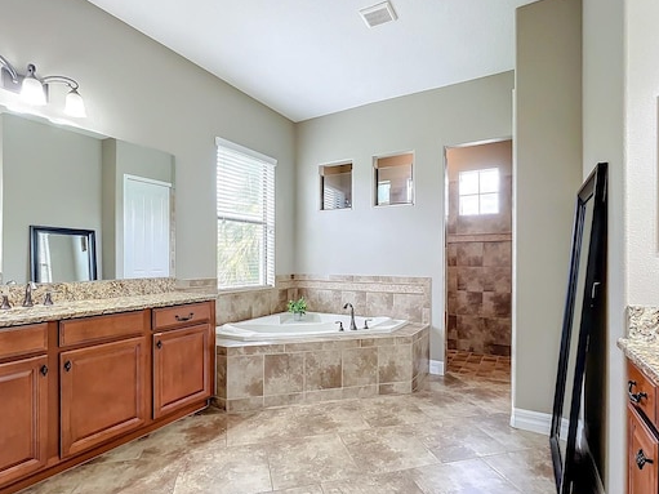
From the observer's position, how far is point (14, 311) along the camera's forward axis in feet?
6.43

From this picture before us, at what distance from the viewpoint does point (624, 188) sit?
1320 millimetres

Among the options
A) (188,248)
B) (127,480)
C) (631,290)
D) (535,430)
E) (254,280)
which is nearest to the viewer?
(631,290)

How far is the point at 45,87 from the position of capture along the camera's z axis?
2.37 metres

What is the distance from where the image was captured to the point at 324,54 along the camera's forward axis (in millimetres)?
3243

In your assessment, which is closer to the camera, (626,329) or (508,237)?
(626,329)

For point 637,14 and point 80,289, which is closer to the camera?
point 637,14

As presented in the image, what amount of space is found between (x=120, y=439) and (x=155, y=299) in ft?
2.94

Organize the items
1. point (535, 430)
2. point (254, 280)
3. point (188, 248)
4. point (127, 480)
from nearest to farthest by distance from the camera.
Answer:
point (127, 480), point (535, 430), point (188, 248), point (254, 280)

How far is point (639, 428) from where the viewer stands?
1.13m

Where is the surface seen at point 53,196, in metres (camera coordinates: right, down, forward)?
(-1.85, -0.33, 2.42)

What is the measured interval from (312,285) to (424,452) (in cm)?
262

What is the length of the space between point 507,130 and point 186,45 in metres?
3.03

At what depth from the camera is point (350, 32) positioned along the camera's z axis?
116 inches

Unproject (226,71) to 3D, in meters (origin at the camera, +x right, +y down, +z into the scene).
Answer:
(-1.00, -1.70, 3.56)

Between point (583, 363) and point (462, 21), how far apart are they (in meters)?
2.54

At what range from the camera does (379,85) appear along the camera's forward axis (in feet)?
12.6

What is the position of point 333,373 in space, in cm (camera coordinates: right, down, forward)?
(3, 111, 307)

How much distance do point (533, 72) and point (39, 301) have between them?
3.64 metres

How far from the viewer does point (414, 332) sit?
337 centimetres

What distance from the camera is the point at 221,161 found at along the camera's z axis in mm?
3790

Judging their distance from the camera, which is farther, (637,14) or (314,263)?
(314,263)

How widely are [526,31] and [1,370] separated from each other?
147 inches
